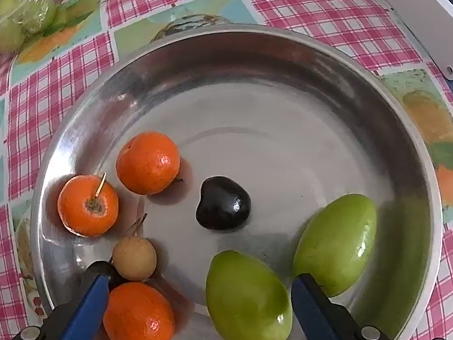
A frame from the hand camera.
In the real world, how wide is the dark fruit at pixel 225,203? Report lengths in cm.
Roughly 2.6 cm.
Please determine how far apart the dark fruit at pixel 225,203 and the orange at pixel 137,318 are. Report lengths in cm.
Around 7.3 cm, point to point.
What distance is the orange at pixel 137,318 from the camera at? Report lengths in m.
Approximately 0.127 m.
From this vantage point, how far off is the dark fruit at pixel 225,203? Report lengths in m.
Roughly 0.140 m.
